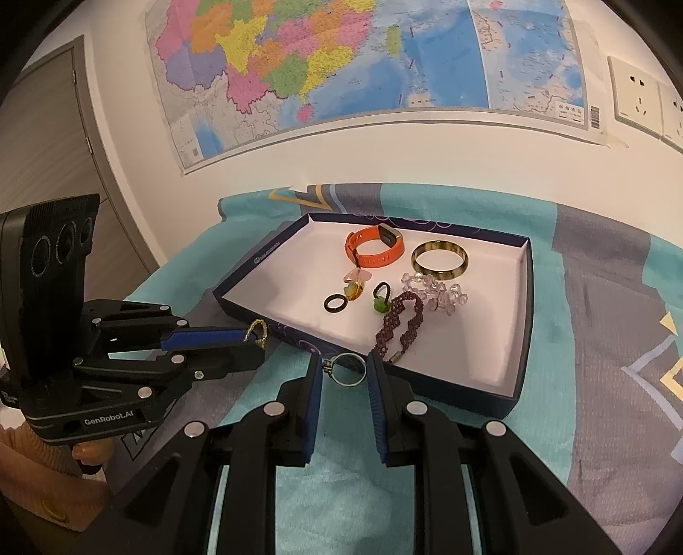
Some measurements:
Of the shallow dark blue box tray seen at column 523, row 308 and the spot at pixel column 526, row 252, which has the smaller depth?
the shallow dark blue box tray seen at column 523, row 308
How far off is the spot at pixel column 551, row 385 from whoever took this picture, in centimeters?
about 13.8 centimeters
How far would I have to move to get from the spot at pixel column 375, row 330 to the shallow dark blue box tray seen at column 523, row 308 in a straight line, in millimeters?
about 134 millimeters
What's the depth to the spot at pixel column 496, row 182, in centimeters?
about 28.1 centimeters
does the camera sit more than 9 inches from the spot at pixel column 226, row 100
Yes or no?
yes
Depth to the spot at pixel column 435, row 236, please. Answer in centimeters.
about 28.4 centimeters
